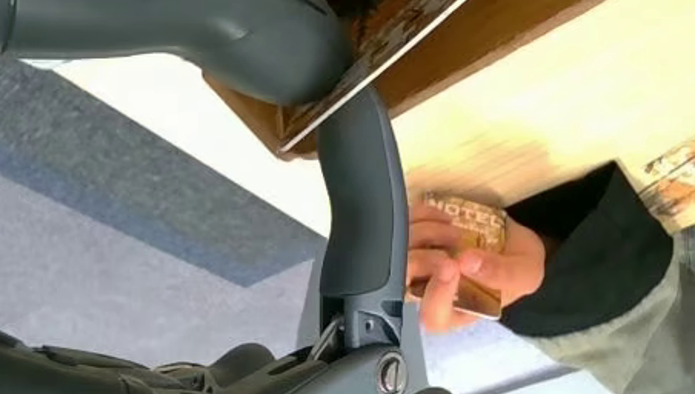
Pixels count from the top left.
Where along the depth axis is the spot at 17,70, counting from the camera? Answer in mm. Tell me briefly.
In this image, the depth of the spot at 17,70 is roughly 1367 mm.
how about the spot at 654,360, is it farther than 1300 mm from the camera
No
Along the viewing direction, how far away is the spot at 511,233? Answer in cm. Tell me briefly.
In this image, the depth of the spot at 511,233 is roughly 47.7 cm.
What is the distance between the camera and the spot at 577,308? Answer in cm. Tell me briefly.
Measured from the camera, the spot at 577,308 is 56.0 cm away.
